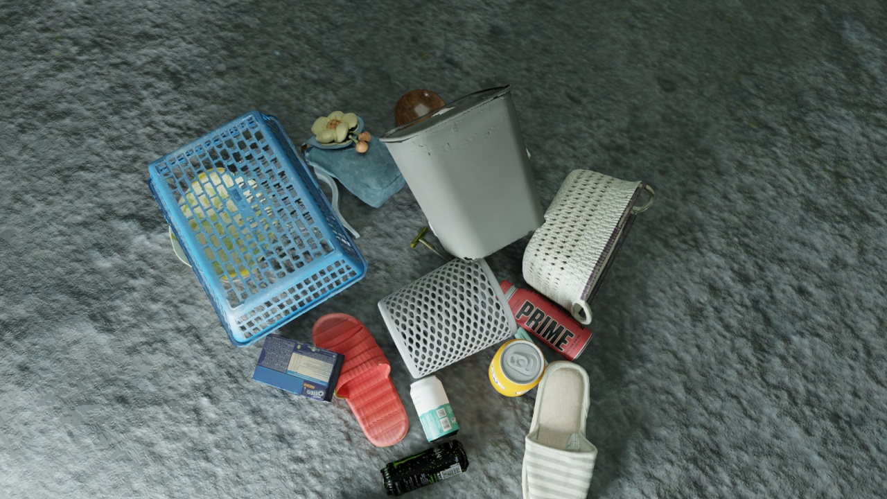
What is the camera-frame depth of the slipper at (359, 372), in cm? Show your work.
Edges: (334, 313), (388, 446)
Real span across the view ≈ 24.0 cm
Apparent span = √((388 − 334)² + (446 − 313)²) = 144 px
Focal length ≈ 640 px
Depth = focal length × real span ÷ apparent span = 640 × 24.0 ÷ 144 = 106.7 cm
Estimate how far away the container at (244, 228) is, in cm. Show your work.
Edges: (208, 132), (306, 312)
Real span across the view ≈ 34.2 cm
Apparent span = √((306 − 208)² + (312 − 132)²) = 205 px
Depth = focal length × real span ÷ apparent span = 640 × 34.2 ÷ 205 = 106.8 cm
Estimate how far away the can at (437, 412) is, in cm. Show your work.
Edges: (422, 378), (445, 439)
Real span across the view ≈ 10.7 cm
Apparent span = √((445 − 422)² + (439 − 378)²) = 65 px
Depth = focal length × real span ÷ apparent span = 640 × 10.7 ÷ 65 = 105.4 cm
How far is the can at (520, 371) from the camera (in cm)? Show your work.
Edges: (515, 338), (515, 397)
Real span across the view ≈ 9.4 cm
Apparent span = 397 − 338 = 59 px
Depth = focal length × real span ÷ apparent span = 640 × 9.4 ÷ 59 = 102.0 cm
